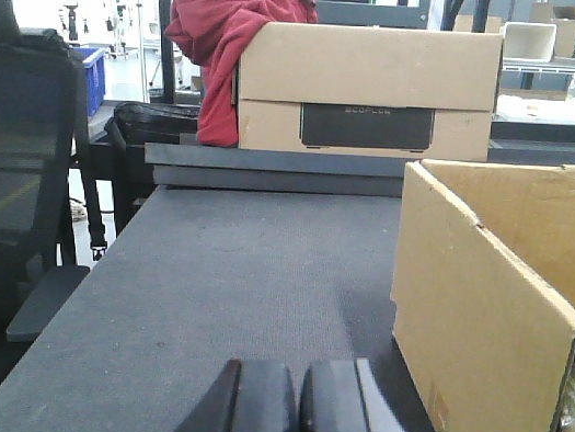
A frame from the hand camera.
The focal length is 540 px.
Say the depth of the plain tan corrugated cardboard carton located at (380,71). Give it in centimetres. The plain tan corrugated cardboard carton located at (380,71) sits about 93.1cm away.
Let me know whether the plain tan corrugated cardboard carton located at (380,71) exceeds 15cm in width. yes
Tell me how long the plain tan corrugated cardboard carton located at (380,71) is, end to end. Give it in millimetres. close to 446mm
